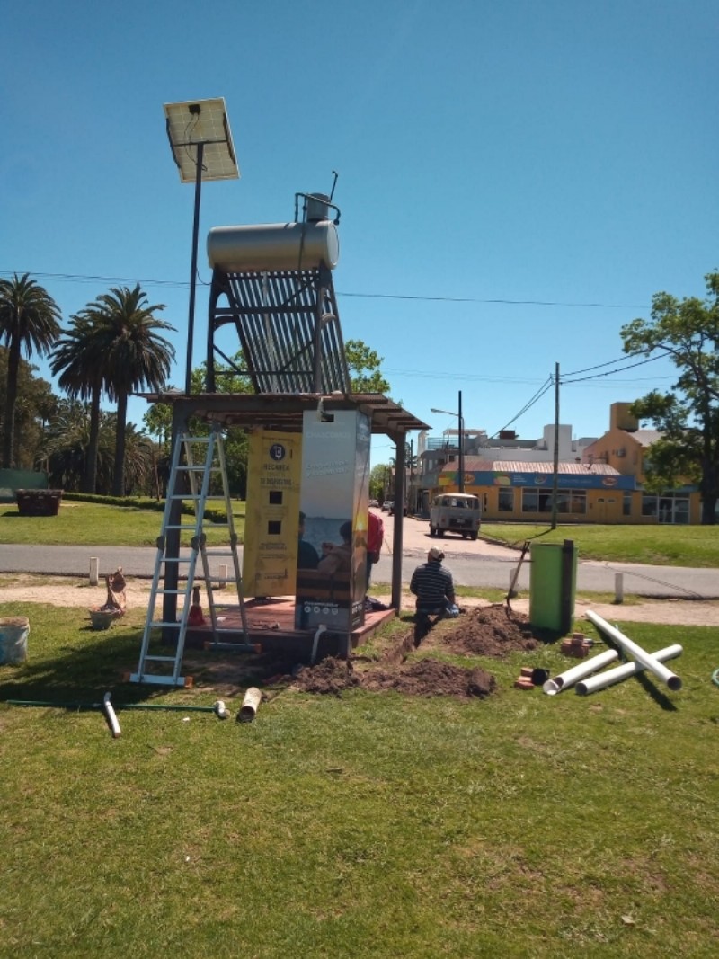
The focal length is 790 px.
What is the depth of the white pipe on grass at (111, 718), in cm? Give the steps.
Endpoints: (104, 693), (117, 738)
True size ≈ 35.8 cm
Size in pixels = sqrt((117 - 104)^2 + (738 - 693)^2) = 47 px
Distance from the camera = focal length * true size / size in pixels = 790 * 35.8 / 47 = 601.7 cm
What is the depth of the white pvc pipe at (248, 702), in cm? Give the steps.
Endpoints: (256, 687), (242, 723)
True size ≈ 30.7 cm
Size in pixels = sqrt((256 - 242)^2 + (723 - 687)^2) = 39 px
Distance from the camera = focal length * true size / size in pixels = 790 * 30.7 / 39 = 621.9 cm
